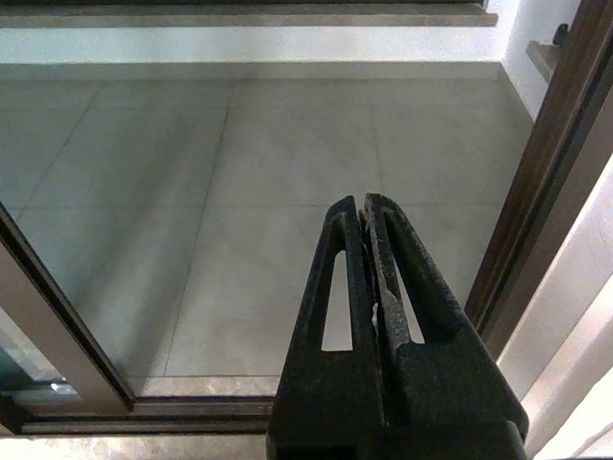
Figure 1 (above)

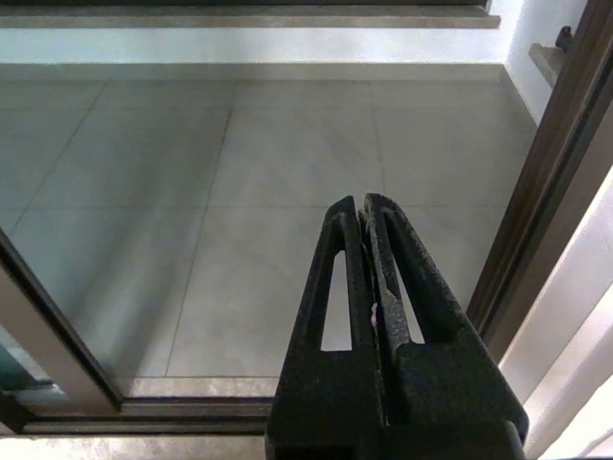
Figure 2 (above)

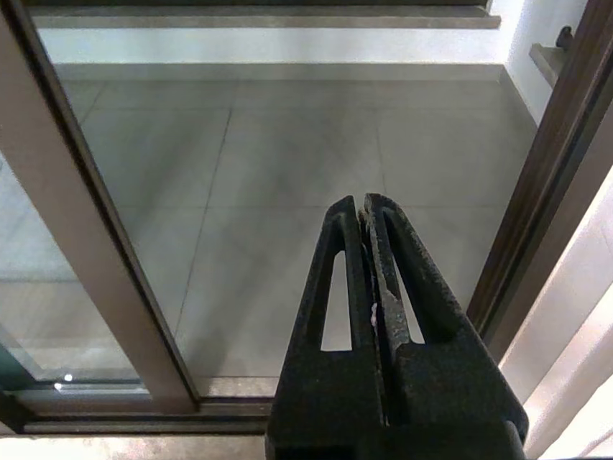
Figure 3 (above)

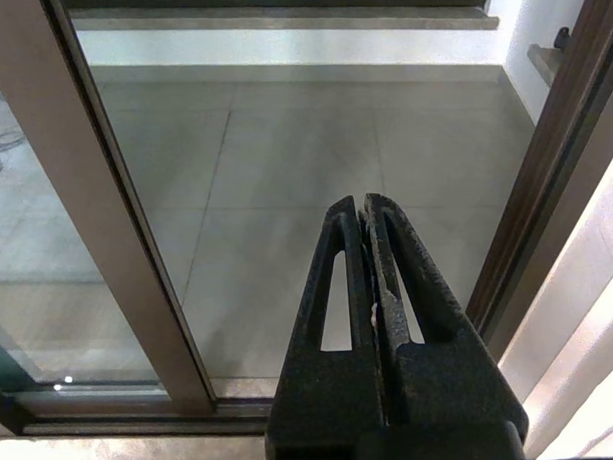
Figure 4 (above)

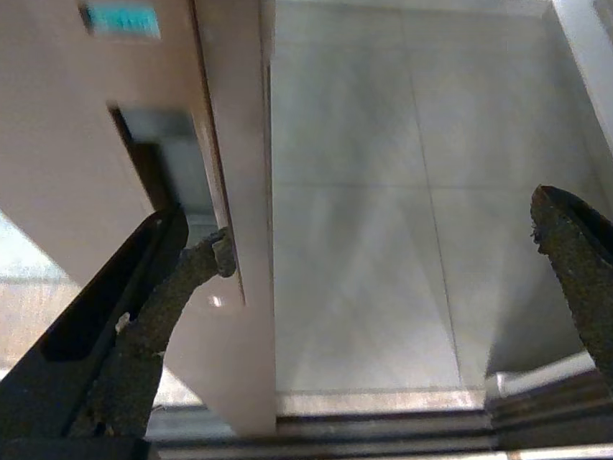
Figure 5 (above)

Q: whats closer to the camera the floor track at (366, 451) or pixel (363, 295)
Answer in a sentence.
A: The floor track at (366, 451) is closest.
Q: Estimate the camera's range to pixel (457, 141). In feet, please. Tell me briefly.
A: Roughly 4.7 feet from the viewpoint.
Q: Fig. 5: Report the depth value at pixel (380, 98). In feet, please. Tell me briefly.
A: About 4.9 feet.
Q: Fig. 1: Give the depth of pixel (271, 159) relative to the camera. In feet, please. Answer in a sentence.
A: It's 5.3 feet away.
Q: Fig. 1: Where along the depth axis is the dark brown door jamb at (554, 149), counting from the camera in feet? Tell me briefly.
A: Roughly 1.6 feet from the viewpoint.
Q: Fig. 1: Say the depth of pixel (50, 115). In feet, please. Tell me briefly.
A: 6.0 feet or so.
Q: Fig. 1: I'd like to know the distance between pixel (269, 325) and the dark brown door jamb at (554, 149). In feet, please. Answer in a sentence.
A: I'd say 2.8 feet.
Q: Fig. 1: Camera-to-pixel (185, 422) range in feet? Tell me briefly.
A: Somewhere near 3.3 feet.
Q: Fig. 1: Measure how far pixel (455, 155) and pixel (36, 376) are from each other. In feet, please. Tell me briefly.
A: Straight line: 4.6 feet.
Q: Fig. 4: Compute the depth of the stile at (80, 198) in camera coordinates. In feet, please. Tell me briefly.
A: Estimated at 1.9 feet.
